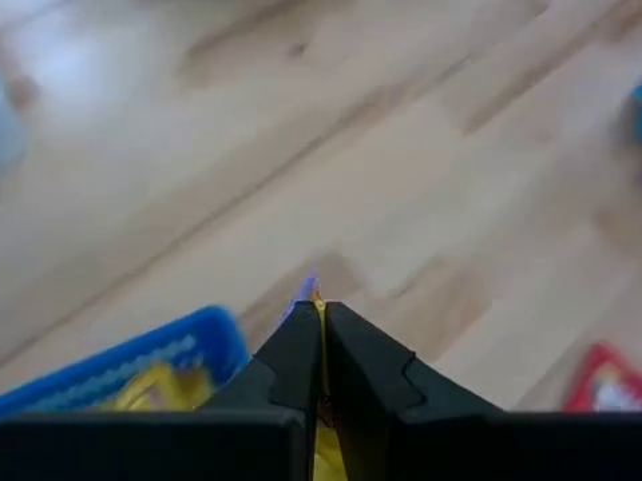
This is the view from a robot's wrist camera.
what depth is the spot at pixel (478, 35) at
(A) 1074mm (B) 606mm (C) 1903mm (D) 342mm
D
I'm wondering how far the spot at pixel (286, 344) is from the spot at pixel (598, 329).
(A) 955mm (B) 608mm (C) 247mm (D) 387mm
C
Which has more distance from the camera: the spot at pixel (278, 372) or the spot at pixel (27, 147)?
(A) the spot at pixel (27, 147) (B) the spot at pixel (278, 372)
A
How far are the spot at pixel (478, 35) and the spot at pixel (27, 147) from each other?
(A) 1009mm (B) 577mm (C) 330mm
C
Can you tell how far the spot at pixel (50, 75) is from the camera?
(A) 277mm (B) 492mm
A
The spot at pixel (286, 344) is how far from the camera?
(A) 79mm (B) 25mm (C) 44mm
A
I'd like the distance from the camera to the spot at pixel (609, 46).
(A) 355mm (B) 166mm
A
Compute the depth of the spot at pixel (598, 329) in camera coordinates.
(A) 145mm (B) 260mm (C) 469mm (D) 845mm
B
